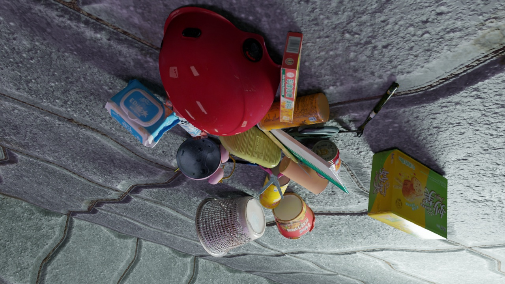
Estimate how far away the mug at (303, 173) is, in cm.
96.8
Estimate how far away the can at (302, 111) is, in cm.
73.6
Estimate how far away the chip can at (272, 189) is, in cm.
111.2
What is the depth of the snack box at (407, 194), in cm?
86.6
